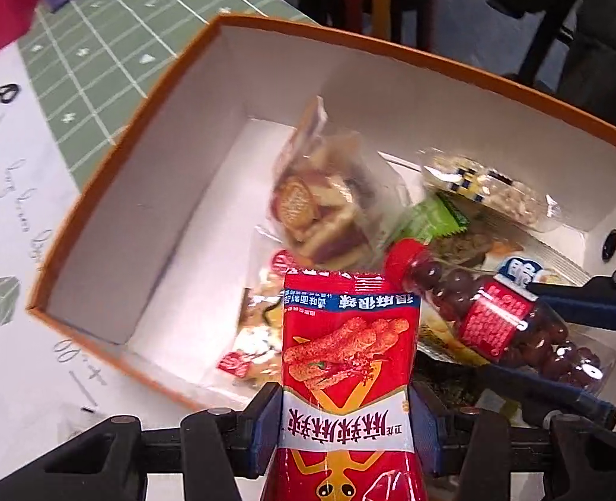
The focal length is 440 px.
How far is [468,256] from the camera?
0.853ft

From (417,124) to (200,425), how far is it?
0.803 ft

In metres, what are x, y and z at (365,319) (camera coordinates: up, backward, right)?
(-0.027, -0.171, 0.022)

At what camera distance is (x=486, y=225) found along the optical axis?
25.7cm

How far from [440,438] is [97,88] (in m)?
0.46

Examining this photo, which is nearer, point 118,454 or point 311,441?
point 118,454

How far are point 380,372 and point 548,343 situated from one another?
62 mm

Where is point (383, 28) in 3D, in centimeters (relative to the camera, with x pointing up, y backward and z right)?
(51.9, -92.7, 16.4)

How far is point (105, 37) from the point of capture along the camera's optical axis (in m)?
0.44

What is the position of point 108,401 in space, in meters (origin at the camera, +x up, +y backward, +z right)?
(-0.106, -0.286, -0.148)

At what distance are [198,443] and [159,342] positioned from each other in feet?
0.74

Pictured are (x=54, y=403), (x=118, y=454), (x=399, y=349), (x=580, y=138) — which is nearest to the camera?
(x=118, y=454)

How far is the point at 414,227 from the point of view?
0.881 feet

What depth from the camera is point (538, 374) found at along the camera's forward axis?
5.16 inches

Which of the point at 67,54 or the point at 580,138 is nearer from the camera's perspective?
the point at 580,138

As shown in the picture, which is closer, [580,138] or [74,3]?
[580,138]

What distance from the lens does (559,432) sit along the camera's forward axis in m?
0.08

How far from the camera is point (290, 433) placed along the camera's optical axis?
0.471 feet

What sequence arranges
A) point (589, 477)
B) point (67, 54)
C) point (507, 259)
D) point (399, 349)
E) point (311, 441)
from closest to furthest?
1. point (589, 477)
2. point (311, 441)
3. point (399, 349)
4. point (507, 259)
5. point (67, 54)

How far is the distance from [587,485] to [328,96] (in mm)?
283

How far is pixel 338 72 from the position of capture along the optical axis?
27.0cm

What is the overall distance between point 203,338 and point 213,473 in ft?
0.75

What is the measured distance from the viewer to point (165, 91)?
0.810ft
